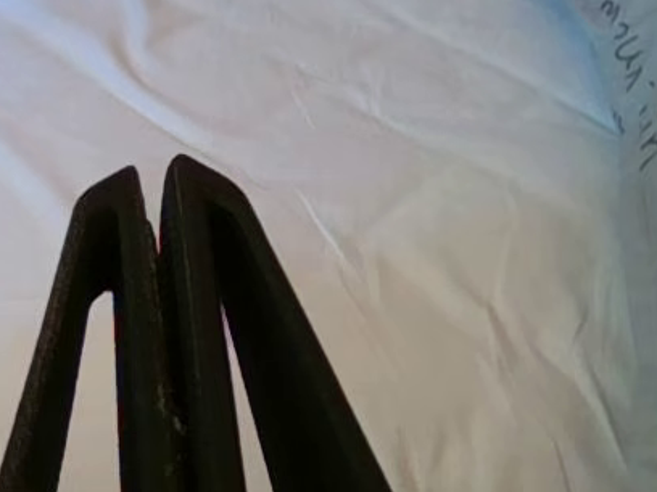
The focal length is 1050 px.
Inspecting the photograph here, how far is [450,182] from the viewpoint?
657mm

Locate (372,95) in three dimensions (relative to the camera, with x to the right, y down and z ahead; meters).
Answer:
(0.025, -0.100, 0.715)

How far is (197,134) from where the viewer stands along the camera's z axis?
2.168 feet

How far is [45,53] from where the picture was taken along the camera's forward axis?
27.59 inches

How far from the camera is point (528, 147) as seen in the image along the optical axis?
0.695 metres

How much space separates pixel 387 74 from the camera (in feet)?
2.405

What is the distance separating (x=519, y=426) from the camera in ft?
1.759

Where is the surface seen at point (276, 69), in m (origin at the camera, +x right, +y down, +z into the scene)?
(-0.038, -0.120, 0.722)

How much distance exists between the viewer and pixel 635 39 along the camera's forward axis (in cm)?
67.2

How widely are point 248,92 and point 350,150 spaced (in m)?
0.083

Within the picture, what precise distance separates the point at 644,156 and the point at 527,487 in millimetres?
190

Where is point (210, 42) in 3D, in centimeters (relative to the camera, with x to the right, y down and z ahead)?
(-8.4, -14.3, 73.4)

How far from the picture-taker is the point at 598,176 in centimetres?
68.2

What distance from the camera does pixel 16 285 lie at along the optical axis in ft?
1.797
